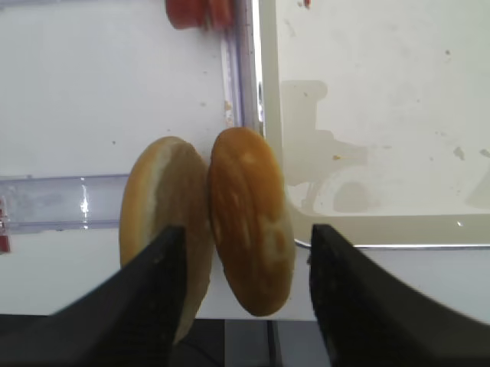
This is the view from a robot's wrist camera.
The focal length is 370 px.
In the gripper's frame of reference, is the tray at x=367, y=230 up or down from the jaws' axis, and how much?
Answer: 4.1 cm down.
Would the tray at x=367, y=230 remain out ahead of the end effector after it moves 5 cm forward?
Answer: Yes.
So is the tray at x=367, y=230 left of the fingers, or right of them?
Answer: Right.
